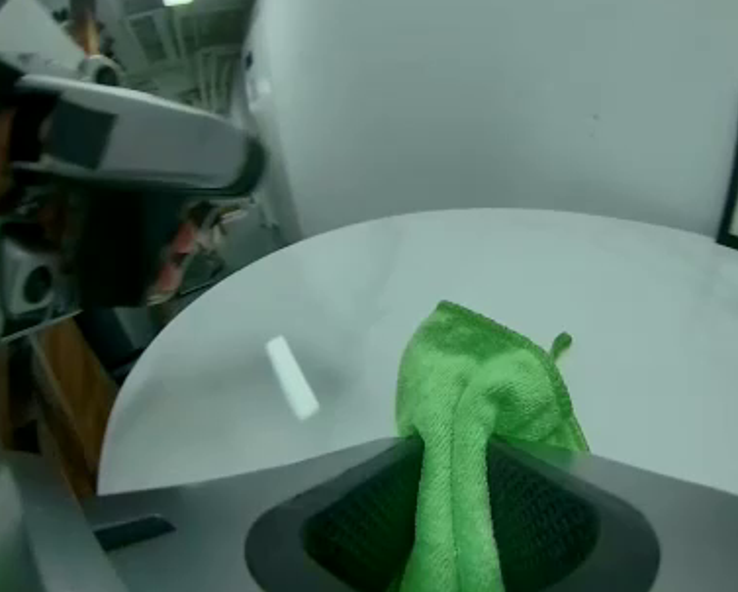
### in the picture how much farther away the spot at pixel (427, 30) is than the spot at pixel (478, 40)
100 millimeters

### Depth reading at the cloth?
110 millimeters

### How far are the spot at pixel (507, 347) and the spot at pixel (425, 373) from each other?
37 millimeters

